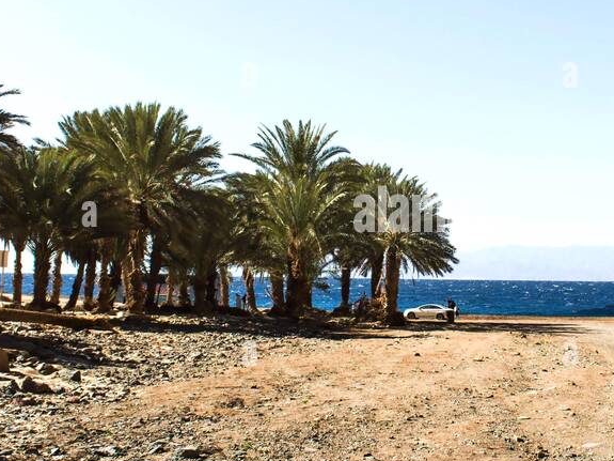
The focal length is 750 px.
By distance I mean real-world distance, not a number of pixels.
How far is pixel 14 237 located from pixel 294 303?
1264cm

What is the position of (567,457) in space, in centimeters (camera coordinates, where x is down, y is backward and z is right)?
(279, -882, 321)

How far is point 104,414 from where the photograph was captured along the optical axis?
1141cm

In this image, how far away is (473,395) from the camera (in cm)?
1382

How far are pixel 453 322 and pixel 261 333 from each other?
17020mm

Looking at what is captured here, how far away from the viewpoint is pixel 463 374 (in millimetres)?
16912

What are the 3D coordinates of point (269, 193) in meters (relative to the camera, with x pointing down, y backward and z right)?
(-1.66, -34.83, -1.58)

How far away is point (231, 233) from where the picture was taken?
126 ft

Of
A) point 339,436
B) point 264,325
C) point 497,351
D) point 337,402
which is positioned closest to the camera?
point 339,436

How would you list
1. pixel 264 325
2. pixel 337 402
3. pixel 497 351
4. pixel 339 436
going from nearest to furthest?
pixel 339 436 < pixel 337 402 < pixel 497 351 < pixel 264 325

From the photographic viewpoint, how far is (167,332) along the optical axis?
82.8 feet

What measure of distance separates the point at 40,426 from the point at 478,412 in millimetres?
6513

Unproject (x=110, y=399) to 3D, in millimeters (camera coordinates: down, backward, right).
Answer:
(2751, -12626, -3128)

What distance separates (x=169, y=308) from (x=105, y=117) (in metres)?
9.23

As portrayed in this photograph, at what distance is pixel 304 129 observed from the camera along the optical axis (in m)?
36.4

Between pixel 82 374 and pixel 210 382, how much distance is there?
234 centimetres

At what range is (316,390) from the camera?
14320 mm

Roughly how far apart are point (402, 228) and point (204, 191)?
34.7ft

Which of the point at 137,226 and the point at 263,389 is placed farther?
the point at 137,226

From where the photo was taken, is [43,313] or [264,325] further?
[264,325]

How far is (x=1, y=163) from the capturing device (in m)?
30.0

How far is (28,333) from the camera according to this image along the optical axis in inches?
807

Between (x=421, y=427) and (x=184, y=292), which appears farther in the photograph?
(x=184, y=292)
